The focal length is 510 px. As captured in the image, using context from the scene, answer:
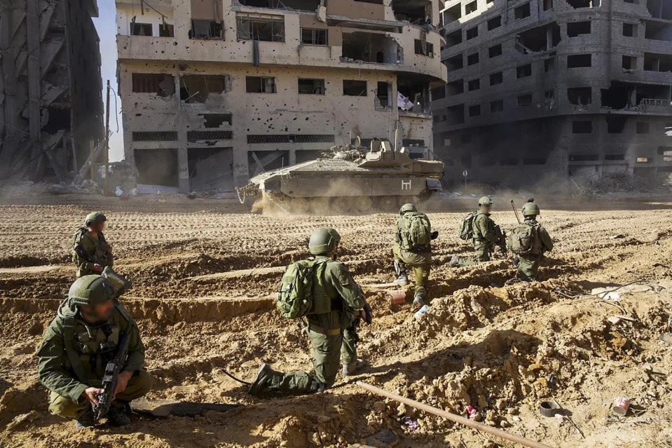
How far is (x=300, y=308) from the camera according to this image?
13.3 ft

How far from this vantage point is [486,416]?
396 centimetres

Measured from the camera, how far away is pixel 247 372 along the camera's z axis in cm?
482

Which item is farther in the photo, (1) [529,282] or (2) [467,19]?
(2) [467,19]

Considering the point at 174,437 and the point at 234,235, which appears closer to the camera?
the point at 174,437

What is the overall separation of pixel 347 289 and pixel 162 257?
17.7 ft

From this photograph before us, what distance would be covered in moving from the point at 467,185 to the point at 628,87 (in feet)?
35.9

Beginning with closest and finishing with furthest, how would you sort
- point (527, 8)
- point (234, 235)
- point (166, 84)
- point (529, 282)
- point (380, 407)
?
point (380, 407) < point (529, 282) < point (234, 235) < point (166, 84) < point (527, 8)

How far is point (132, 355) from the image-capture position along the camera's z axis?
3588 mm

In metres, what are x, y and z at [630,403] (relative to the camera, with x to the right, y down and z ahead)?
(2.33, 1.42, 4.03)

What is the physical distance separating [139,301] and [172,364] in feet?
5.60

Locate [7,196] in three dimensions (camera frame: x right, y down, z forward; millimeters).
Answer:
(-10281, -855, 15945)

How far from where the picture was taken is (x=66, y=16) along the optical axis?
22.8 m

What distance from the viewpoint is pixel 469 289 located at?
20.5ft

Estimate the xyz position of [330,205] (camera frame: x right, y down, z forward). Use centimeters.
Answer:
(-17, -56, 1554)

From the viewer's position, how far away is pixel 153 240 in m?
9.84

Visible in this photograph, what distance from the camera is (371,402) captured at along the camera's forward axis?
3.98 m

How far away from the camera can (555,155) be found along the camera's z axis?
2925cm

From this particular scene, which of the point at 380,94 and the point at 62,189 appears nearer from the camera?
the point at 62,189

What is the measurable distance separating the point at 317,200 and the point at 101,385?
1213cm

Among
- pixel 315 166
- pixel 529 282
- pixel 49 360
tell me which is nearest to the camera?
pixel 49 360

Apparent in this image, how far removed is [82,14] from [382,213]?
22.0m

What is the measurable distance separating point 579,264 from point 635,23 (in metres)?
26.9
